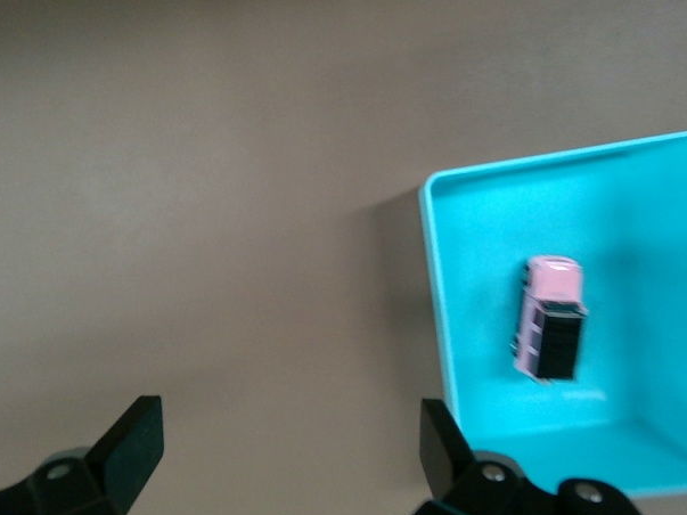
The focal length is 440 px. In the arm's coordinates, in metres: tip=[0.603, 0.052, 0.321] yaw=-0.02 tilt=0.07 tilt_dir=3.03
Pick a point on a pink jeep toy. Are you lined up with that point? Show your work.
Pink jeep toy: at (550, 320)
Where the gripper would land: (331, 269)
Gap right in the picture ≈ 0.217 m
Gap up in the picture ≈ -0.044 m
Picture right, in the arm's axes = (cos(yaw), sin(yaw)) = (cos(-0.02), sin(-0.02)) = (1.000, -0.020)
Picture up, in the arm's axes = (-sin(yaw), cos(yaw)) = (0.020, 1.000)
Move = gap right * picture right + gap up * picture up = 0.217 * (1.000, -0.020) + (-0.044) * (0.020, 1.000) = (0.216, -0.048) m
New position = tip + move = (0.603, 0.052) + (0.216, -0.048) = (0.819, 0.004) m
Length of the move = sqrt(0.216^2 + (-0.048)^2) = 0.221 m
Lined up (within 0.02 m)? 0.221 >= 0.02, so no
